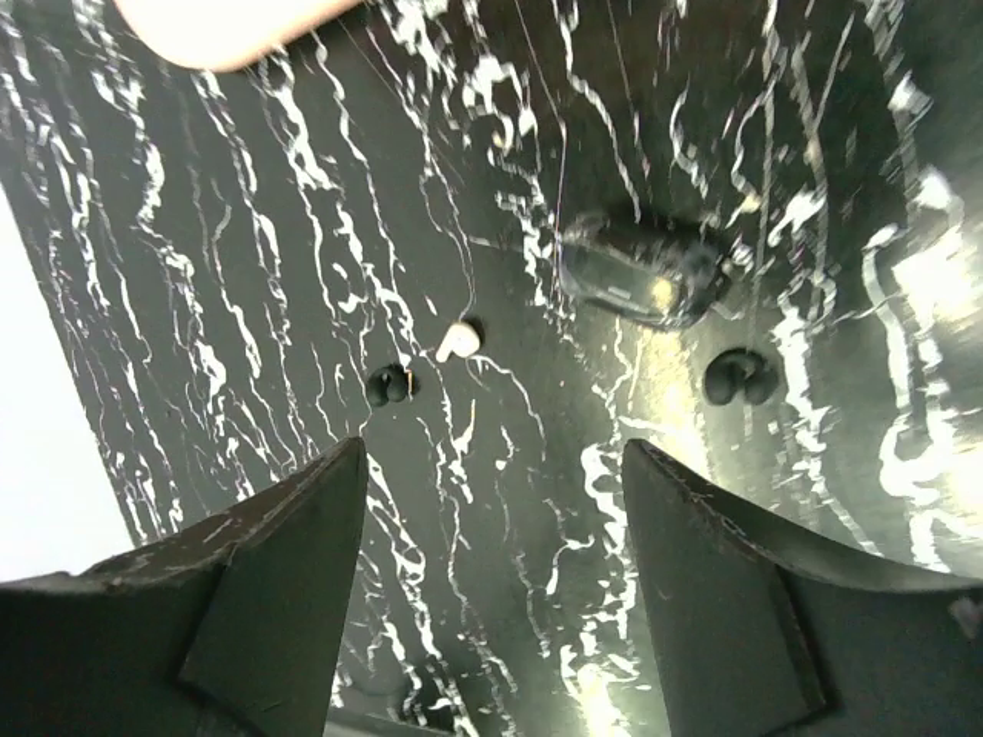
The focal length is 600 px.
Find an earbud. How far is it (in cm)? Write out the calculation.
Position in the image: (739, 369)
Endpoints: (704, 376), (776, 376)
Span in the image = 776 - 704 = 72 px
Physical span: about 2.9 cm
Depth = focal length * physical span / span in the image = 600 * 2.9 / 72 = 24.2 cm
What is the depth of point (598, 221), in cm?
25.0
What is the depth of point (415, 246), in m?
0.33
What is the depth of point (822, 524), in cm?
25.3
